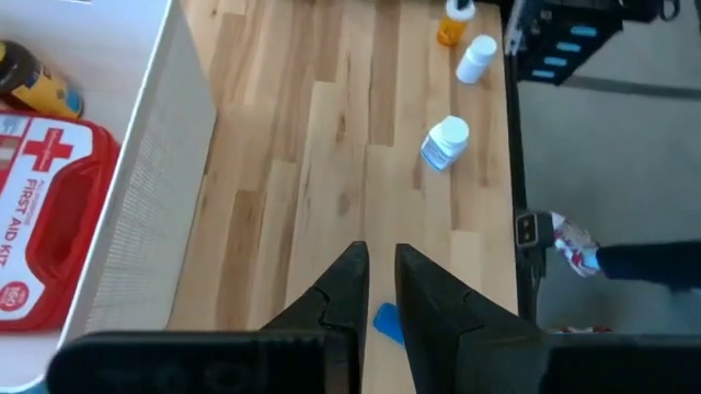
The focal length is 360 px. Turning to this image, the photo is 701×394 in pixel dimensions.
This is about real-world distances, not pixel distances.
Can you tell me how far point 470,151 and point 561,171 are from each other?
120.6 centimetres

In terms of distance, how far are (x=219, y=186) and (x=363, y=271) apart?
46.3cm

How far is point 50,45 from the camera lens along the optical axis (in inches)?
17.88

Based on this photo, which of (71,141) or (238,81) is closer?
(71,141)

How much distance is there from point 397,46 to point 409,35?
3.2 cm

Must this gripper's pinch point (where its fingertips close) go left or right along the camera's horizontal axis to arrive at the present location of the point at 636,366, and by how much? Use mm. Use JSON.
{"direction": "right", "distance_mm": 19}

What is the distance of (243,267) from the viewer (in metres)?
0.473

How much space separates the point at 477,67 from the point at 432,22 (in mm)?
136

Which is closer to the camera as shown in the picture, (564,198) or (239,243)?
(239,243)

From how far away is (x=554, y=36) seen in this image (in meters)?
0.689

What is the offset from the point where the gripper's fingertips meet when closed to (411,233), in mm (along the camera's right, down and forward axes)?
(73, 29, 395)

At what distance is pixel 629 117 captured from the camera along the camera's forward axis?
5.418 feet

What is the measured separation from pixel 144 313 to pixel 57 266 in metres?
0.113

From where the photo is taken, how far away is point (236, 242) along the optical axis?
0.483 metres

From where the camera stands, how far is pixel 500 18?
24.91 inches

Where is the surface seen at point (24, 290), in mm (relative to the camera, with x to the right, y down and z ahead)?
(-335, 93, 359)

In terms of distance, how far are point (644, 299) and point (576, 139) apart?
704mm

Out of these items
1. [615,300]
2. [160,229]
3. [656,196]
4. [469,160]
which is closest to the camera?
[160,229]

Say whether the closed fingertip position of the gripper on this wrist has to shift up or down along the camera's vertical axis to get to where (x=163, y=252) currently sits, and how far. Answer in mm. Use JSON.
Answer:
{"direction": "down", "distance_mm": 40}

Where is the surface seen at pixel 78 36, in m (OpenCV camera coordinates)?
(-0.342, -0.204, 0.437)

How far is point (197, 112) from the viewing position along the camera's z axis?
0.444m

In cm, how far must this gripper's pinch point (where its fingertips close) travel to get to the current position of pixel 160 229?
35.0

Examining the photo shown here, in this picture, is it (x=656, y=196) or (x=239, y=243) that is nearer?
(x=239, y=243)

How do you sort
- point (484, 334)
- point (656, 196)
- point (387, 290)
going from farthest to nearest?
1. point (656, 196)
2. point (387, 290)
3. point (484, 334)

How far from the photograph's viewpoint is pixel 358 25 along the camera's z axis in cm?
60.6

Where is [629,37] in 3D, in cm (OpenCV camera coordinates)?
(142.5, -83.7, 180.8)

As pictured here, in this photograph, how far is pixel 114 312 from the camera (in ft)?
0.992
